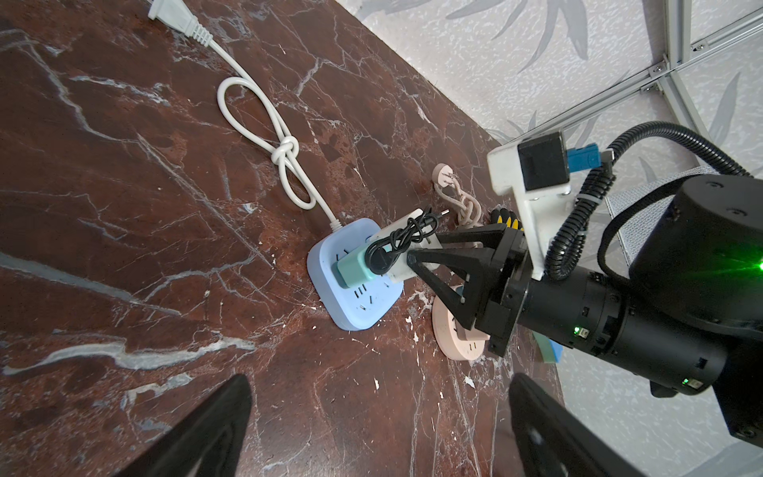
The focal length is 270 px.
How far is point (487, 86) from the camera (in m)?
0.66
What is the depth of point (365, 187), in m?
0.36
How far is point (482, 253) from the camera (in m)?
0.20
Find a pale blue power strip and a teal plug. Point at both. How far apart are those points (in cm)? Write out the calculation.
Pale blue power strip: pixel (356, 305), depth ≈ 26.7 cm
Teal plug: pixel (356, 274), depth ≈ 23.4 cm
Gap across the image ≈ 3.4 cm
Depth gap = 26.7 − 23.4 = 3.3 cm
Straight-line distance = √(gap across the image² + depth gap²) = √(3.4² + 3.3²) = 4.7 cm
